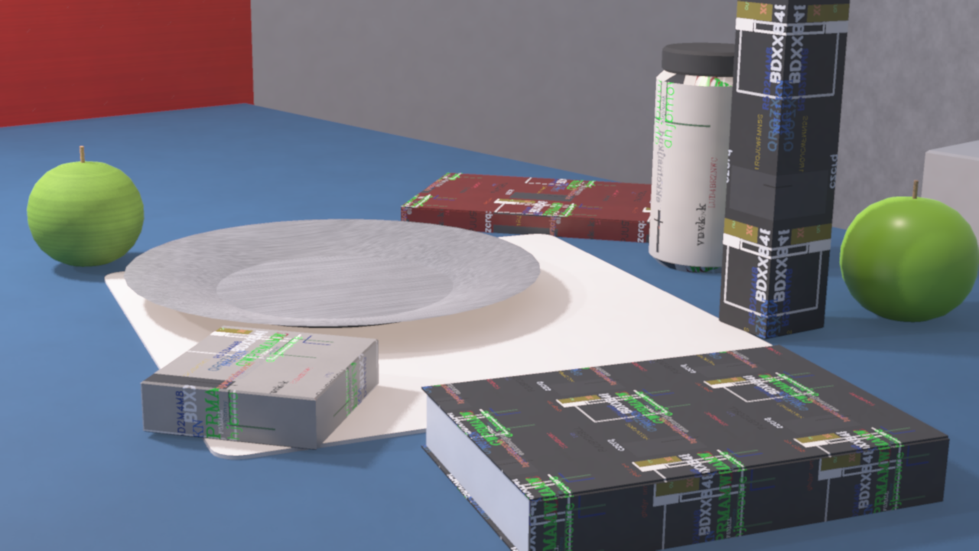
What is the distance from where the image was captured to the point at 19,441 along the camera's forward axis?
0.590 m

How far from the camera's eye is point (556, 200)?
1010 mm

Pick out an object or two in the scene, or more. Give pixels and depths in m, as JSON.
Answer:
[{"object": "plate", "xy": [332, 272], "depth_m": 0.840}, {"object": "jar", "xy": [691, 156], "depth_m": 0.850}]

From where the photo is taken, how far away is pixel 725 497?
0.503m

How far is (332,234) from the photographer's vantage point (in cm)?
90.3

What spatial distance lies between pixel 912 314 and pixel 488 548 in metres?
0.354

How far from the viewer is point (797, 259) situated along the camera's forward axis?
0.733 metres

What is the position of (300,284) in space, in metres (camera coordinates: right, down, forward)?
(-0.112, 0.005, 0.814)

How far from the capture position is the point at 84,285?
82.8cm

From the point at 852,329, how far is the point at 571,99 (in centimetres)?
338.1

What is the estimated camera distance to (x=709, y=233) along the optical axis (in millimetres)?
859

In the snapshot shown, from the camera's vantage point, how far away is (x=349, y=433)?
0.598 meters

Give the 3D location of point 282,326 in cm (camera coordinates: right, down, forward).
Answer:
(-11.2, 2.8, 74.7)

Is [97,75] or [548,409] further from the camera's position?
[97,75]

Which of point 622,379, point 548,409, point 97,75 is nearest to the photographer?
point 548,409

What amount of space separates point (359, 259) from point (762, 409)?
37.1 cm

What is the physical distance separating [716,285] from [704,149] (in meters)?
0.084

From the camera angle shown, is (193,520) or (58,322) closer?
(193,520)
